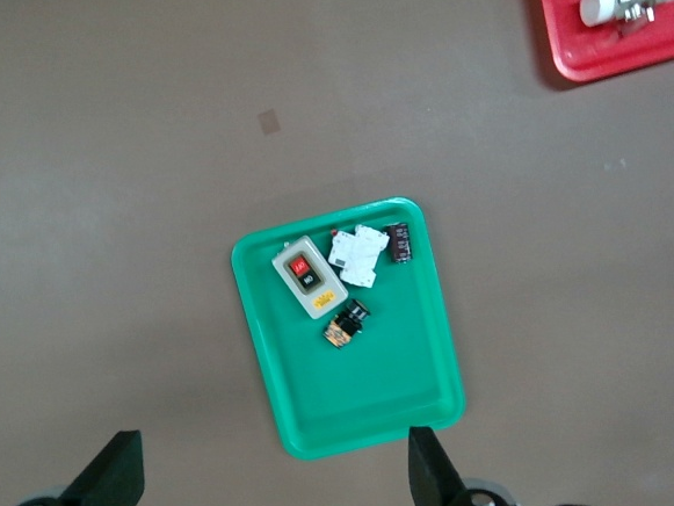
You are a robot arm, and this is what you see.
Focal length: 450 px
Tell me the width of the green tray at pixel 355,396 in the real world. Give it in cm. Use a full sentence. -> The true width of the green tray at pixel 355,396 is 26.4 cm.
Calculate the distance from the red tray at pixel 587,53 to the green tray at pixel 355,396. Give it in cm. Use a full sentence. -> Taking depth into account, the red tray at pixel 587,53 and the green tray at pixel 355,396 are 55.9 cm apart.
